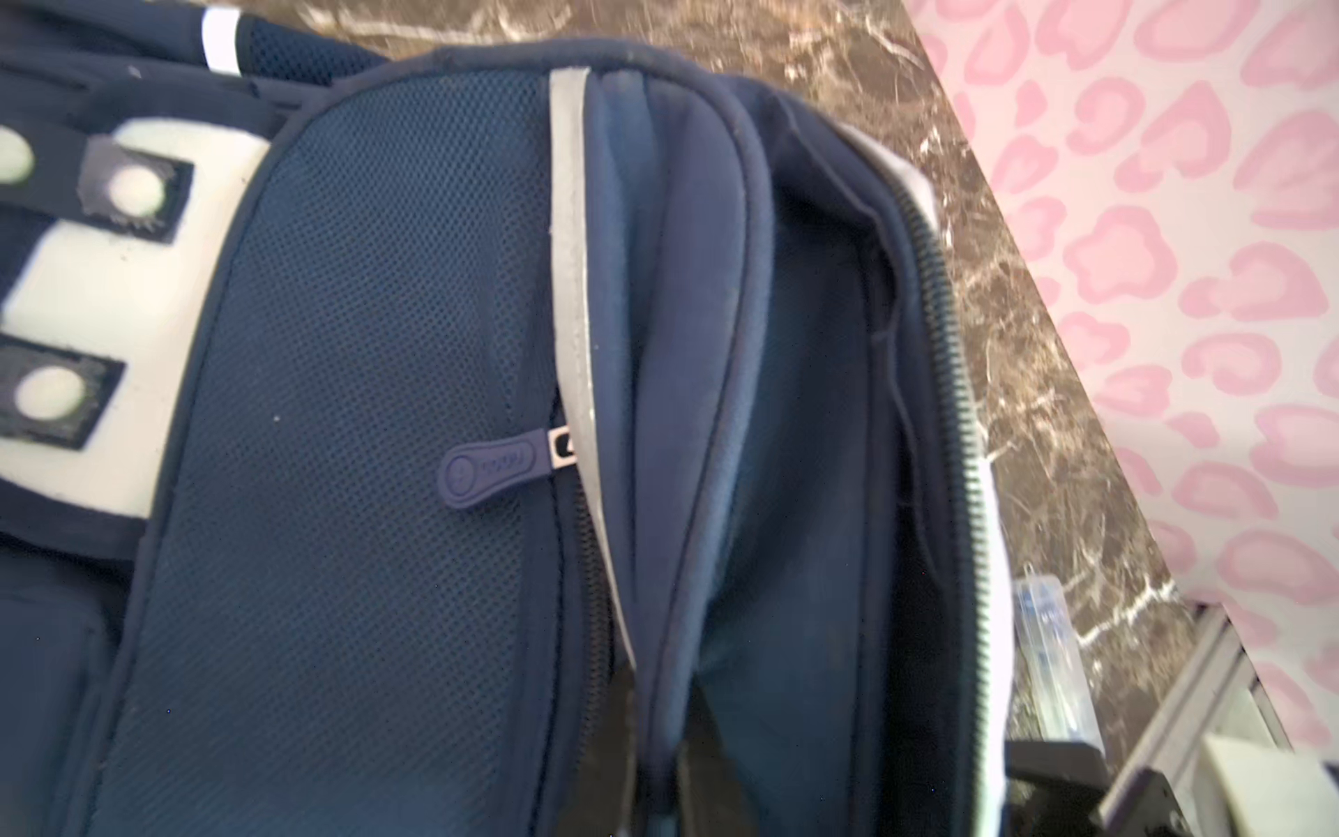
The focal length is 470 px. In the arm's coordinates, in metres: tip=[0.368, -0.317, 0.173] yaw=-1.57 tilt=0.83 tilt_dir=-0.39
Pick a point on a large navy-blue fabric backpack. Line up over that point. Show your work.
Large navy-blue fabric backpack: pixel (565, 612)
Where the gripper would land: (533, 611)
Offset right in the image ≈ -0.014 m (as if seen from straight overhead; perspective puts the point's pixel right of the landing spot)
Offset up in the image ≈ 0.011 m
Image right, in the arm's axes = (cos(yaw), sin(yaw)) = (cos(-1.57), sin(-1.57)) = (0.001, -1.000)
Image up, in the arm's axes = (-sin(yaw), cos(yaw)) = (1.000, 0.001)
Move = offset right × image right + offset up × image up = -0.014 × (0.001, -1.000) + 0.011 × (1.000, 0.001) = (0.011, 0.014) m
New position = tip + move = (0.368, -0.317) + (0.011, 0.014) = (0.379, -0.303) m
Length of the move = √(0.011² + 0.014²) = 0.018 m
Lined up before the move (within 0.02 m)? 0.018 < 0.02, so yes
